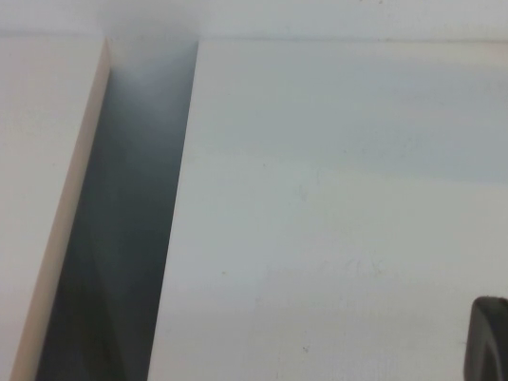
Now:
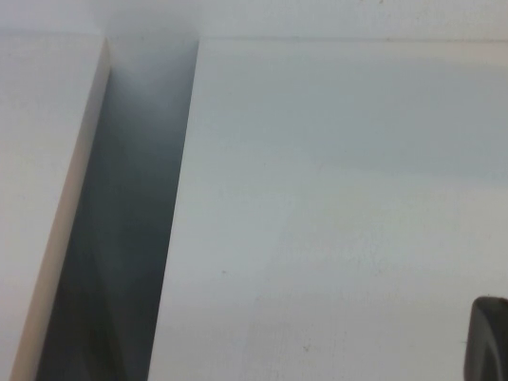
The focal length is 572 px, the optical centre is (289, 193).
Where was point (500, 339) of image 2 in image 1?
on the gripper
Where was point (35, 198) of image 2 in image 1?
[35, 199]
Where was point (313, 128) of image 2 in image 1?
[313, 129]
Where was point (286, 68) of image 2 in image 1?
[285, 69]
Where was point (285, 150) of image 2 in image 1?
[284, 151]
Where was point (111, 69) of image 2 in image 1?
[111, 70]
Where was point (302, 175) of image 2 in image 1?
[301, 176]
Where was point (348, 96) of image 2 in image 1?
[347, 97]
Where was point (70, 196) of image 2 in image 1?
[70, 197]
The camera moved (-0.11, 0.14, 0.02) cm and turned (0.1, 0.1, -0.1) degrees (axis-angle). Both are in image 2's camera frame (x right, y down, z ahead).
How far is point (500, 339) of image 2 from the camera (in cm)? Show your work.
In image 1: it moves with the camera, so can't triangulate
Depth ≈ 9.2 cm
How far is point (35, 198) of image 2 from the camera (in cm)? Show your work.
In image 1: (35, 199)
Lens distortion: small
With the camera's turn undone = (35, 199) rotated by (-0.1, -0.1, 0.1) degrees = (34, 200)
Parallax in y = 200 − 198 = 2 px, too small to triangulate
Depth ≈ 39.3 cm
